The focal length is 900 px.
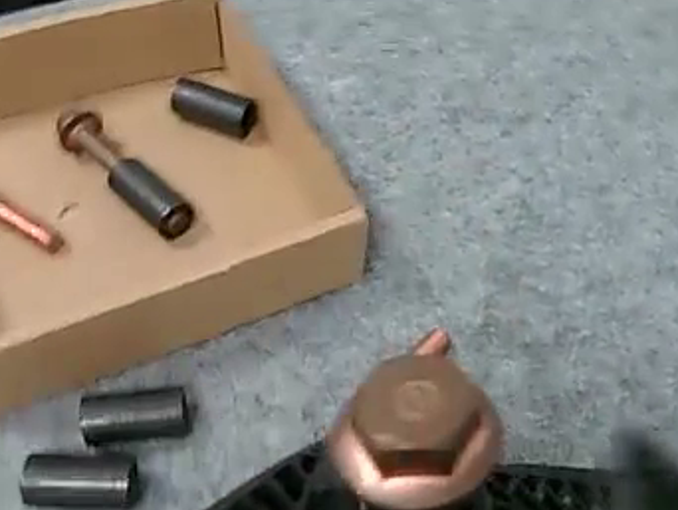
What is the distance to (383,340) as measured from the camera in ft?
1.180

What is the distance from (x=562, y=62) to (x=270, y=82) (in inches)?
6.30

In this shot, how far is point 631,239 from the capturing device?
1.277ft

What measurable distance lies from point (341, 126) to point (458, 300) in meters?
0.120

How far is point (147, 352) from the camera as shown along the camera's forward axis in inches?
13.79

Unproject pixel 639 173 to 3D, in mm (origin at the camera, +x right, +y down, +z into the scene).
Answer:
(140, -38, 415)

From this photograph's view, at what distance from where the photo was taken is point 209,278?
33.2 centimetres

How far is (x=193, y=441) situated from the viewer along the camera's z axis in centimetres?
33.4

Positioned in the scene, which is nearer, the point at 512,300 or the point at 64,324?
the point at 64,324

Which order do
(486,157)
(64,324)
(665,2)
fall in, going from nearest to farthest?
(64,324) → (486,157) → (665,2)

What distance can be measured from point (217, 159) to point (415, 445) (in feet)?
1.068

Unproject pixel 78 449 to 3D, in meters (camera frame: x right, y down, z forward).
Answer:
(-0.095, 0.071, 0.334)

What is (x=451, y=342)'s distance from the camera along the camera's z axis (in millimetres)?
356

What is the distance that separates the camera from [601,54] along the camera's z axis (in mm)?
472

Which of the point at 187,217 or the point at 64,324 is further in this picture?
the point at 187,217

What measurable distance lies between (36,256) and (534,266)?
212 millimetres

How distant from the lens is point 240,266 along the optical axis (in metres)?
0.335

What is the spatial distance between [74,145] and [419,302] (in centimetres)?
17.2

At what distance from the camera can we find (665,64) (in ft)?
1.528

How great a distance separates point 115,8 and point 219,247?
0.120m

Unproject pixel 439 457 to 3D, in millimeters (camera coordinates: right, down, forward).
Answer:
(13, 26, 115)

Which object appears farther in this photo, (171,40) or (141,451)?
(171,40)

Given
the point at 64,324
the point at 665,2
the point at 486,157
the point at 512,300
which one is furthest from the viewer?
the point at 665,2
